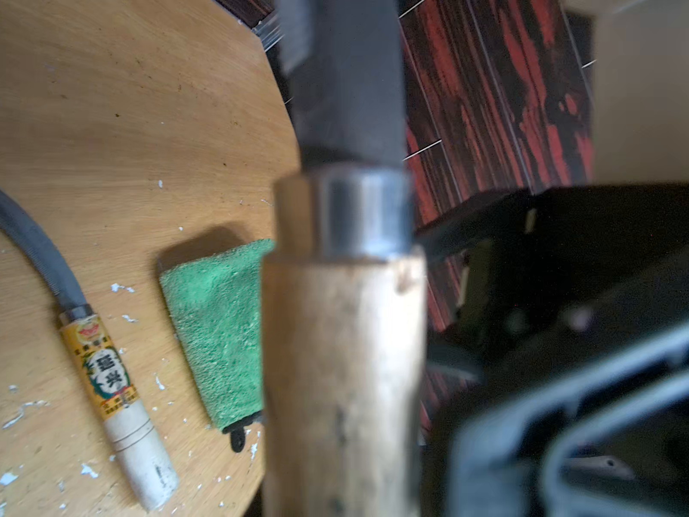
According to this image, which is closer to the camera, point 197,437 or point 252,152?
point 197,437

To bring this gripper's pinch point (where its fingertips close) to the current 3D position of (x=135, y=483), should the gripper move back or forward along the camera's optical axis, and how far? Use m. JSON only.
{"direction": "forward", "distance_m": 0.088}

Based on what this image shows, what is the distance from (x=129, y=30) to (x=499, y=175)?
1.872ft

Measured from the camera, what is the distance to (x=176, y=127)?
12.65 inches

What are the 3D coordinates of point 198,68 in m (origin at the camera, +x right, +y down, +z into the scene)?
(-0.199, -0.241, 0.387)

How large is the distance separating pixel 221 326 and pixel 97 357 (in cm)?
8.4

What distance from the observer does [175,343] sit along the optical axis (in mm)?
247

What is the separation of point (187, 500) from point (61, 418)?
0.361ft

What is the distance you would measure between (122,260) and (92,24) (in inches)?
8.72

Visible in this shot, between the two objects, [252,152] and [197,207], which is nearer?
[197,207]

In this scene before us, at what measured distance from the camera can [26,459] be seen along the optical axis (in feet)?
0.505

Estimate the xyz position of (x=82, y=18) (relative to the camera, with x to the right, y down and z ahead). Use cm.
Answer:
(-24.4, -20.8, 26.1)

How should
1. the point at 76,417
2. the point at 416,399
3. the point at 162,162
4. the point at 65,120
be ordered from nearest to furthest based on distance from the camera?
1. the point at 416,399
2. the point at 76,417
3. the point at 65,120
4. the point at 162,162

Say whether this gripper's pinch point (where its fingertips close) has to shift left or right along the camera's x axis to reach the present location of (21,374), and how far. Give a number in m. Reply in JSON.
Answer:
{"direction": "left", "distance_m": 0.187}

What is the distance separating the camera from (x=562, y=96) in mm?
493

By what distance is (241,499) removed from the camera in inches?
3.11

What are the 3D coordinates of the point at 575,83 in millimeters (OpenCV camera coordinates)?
(371, -264, 486)

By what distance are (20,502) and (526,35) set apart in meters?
0.751

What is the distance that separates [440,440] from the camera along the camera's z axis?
0.165ft

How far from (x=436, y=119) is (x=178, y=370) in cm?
55.6

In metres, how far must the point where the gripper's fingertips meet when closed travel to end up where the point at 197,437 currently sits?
0.210

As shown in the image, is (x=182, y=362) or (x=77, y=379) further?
(x=182, y=362)

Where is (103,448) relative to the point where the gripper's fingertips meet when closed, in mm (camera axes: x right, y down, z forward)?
(-157, 67, 90)

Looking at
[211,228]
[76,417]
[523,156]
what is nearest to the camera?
[76,417]

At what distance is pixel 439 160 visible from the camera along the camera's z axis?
566 mm

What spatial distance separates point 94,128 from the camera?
24.1 centimetres

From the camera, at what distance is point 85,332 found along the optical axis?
0.179 m
